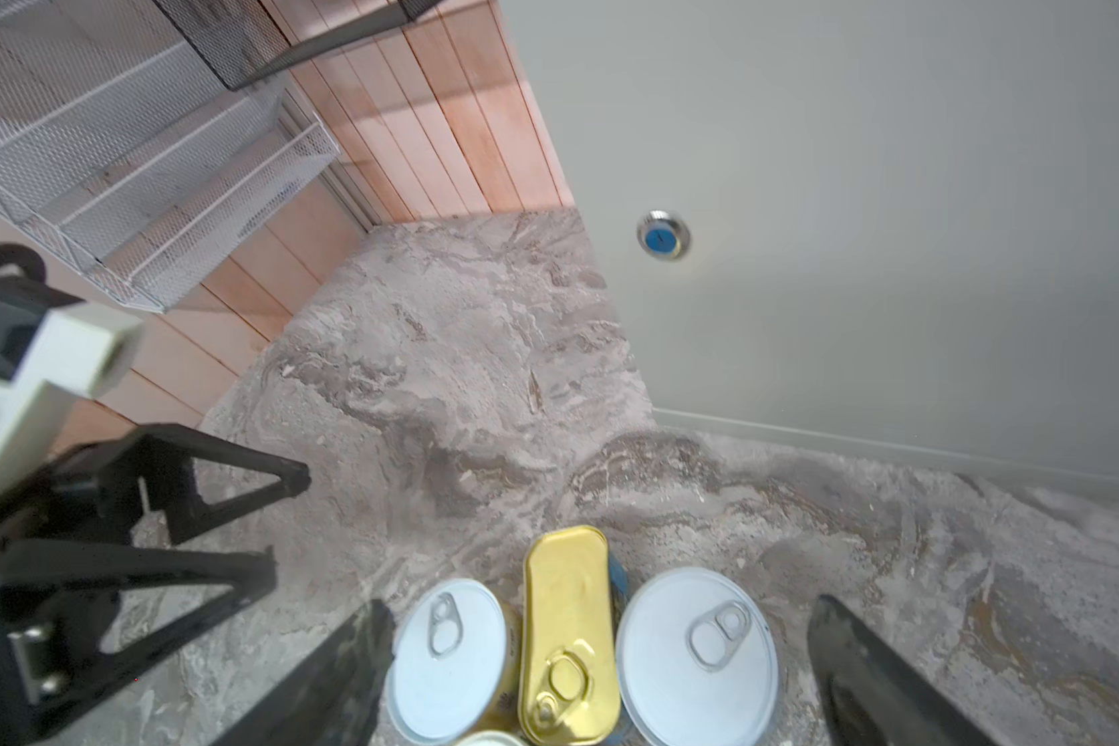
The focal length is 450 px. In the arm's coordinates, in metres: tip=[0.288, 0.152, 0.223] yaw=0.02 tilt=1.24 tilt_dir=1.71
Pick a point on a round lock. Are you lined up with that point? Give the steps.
Round lock: at (662, 236)
Where the gripper would land, going straight down: (705, 719)
Error right in the picture ~ 0.029 m (measured in the arm's xy plane; from this camera angle, the point appears left of the landing spot)
Error up in the picture ~ 0.163 m
Picture right, in the arm's axes = (cos(yaw), sin(yaw)) = (cos(0.02), sin(0.02)) = (1.000, 0.020)
Picture up, in the arm's axes = (-sin(yaw), cos(yaw)) = (-0.020, 1.000)
Move = error right * picture right + error up * picture up = 0.029 * (1.000, 0.020) + 0.163 * (-0.020, 1.000) = (0.026, 0.164) m
New position = tip + move = (0.288, 0.152) + (0.026, 0.164) = (0.314, 0.316) m
Length of the move = sqrt(0.026**2 + 0.164**2) = 0.166 m
Lined up (within 0.02 m)? 0.166 >= 0.02, so no
